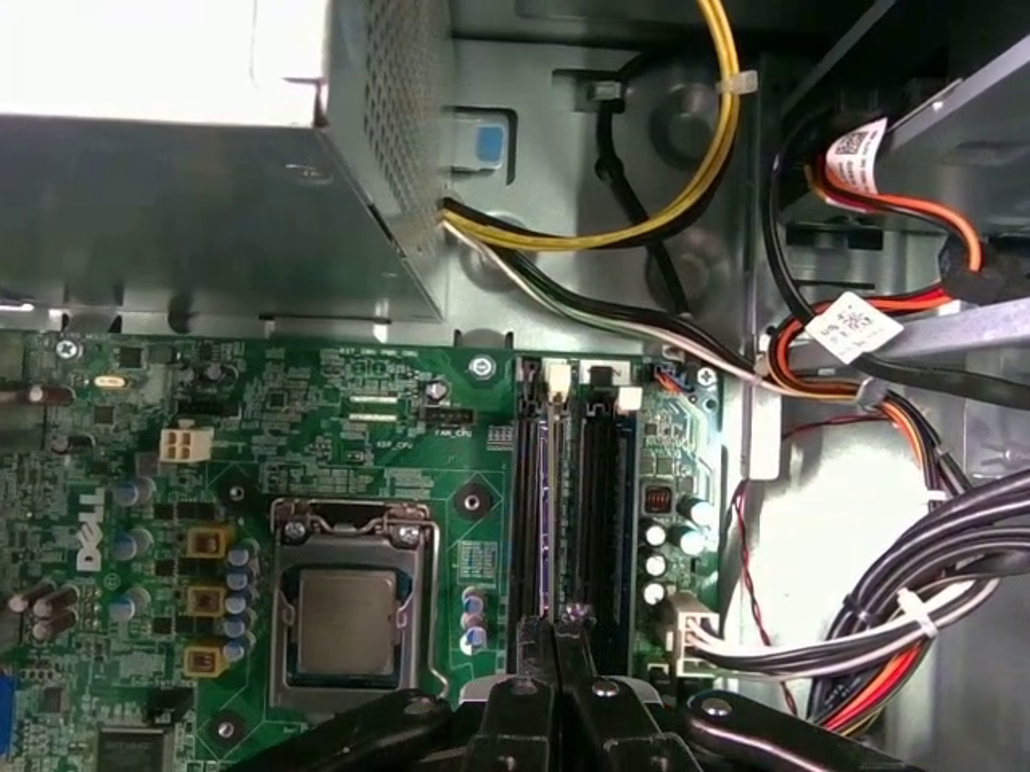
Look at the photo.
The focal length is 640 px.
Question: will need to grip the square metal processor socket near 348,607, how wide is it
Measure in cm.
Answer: 3.0 cm

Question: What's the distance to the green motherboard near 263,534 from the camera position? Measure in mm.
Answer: 203 mm

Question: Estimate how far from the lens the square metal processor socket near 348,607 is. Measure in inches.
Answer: 7.8 in

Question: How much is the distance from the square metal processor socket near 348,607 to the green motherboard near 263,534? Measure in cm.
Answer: 3.6 cm

